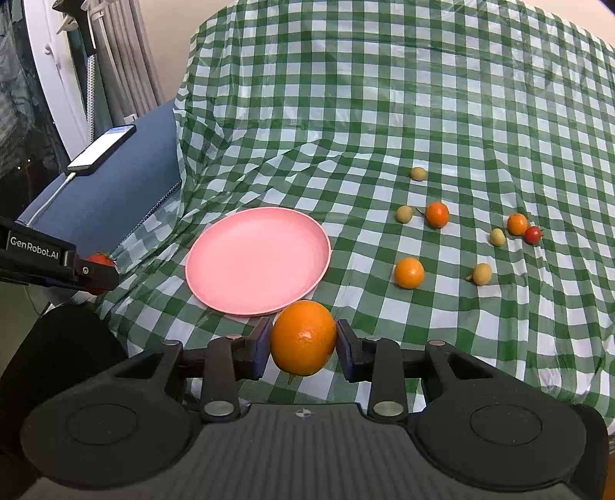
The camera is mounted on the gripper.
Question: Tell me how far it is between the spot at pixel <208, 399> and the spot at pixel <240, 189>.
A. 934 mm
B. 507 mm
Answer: B

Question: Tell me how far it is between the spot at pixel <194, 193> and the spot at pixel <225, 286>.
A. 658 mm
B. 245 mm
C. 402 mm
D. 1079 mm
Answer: B

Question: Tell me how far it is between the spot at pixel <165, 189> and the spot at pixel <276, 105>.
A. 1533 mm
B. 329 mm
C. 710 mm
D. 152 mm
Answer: B

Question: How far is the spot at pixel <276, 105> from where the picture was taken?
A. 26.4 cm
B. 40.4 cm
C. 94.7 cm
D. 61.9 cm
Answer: D

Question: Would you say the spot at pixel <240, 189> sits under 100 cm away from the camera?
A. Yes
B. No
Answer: A

